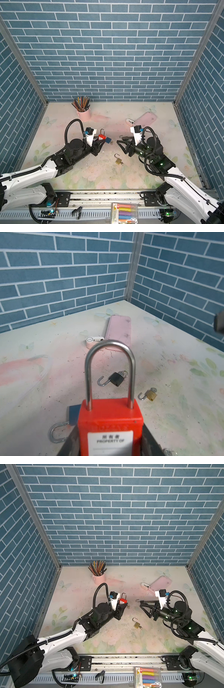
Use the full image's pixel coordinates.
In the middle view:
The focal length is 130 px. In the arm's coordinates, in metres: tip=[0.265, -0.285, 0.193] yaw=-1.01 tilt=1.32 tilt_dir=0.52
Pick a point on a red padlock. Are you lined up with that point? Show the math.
Red padlock: at (110, 418)
Where the gripper would land if lowered straight down: (107, 427)
Error right in the image ≈ -0.003 m
Error up in the image ≈ -0.004 m
Image right, in the arm's axes = (cos(yaw), sin(yaw)) = (cos(-1.01), sin(-1.01)) = (0.532, -0.847)
Image up, in the arm's axes = (-sin(yaw), cos(yaw)) = (0.847, 0.532)
Move = error right · image right + error up · image up = -0.003 · (0.532, -0.847) + (-0.004) · (0.847, 0.532) = (-0.005, 0.000) m
Target = tip + move = (0.265, -0.285) + (-0.005, 0.000) = (0.260, -0.285) m
Distance to move = √((-0.005)² + 0.000²) = 0.005 m
Lined up (within 0.02 m)? 0.005 < 0.02, so yes
